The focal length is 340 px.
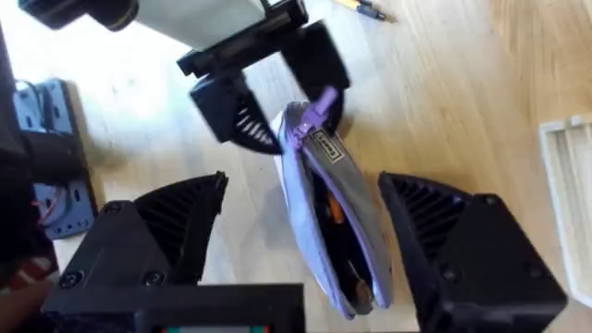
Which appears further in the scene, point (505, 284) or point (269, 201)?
point (269, 201)

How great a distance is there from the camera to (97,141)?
43.4cm

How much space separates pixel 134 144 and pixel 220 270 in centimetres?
19.1

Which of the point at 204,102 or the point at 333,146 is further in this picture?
the point at 333,146

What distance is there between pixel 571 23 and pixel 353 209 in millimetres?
320

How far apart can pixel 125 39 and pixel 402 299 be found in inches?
18.31

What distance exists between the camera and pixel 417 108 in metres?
0.384

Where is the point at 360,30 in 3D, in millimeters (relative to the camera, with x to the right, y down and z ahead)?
(71, -155, 397)

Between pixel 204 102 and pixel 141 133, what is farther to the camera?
pixel 141 133

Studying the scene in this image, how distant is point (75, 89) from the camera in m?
0.442

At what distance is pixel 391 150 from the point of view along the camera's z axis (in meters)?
0.386

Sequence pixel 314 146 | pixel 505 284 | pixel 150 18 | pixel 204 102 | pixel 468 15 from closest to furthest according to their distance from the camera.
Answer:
pixel 505 284, pixel 150 18, pixel 204 102, pixel 314 146, pixel 468 15

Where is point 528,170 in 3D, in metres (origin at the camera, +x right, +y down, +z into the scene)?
(0.247, 0.010, 0.365)

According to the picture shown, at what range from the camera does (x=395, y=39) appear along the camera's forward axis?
391mm

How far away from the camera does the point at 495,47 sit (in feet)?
1.232

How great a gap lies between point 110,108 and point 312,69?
0.304 meters

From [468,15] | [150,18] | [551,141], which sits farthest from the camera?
[468,15]

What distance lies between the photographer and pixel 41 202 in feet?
1.394

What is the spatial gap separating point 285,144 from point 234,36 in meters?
0.113

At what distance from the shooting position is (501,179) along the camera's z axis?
369mm

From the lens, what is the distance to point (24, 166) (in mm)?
337

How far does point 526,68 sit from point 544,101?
1.57 inches

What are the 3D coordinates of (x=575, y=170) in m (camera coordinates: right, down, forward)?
(0.278, 0.009, 0.341)
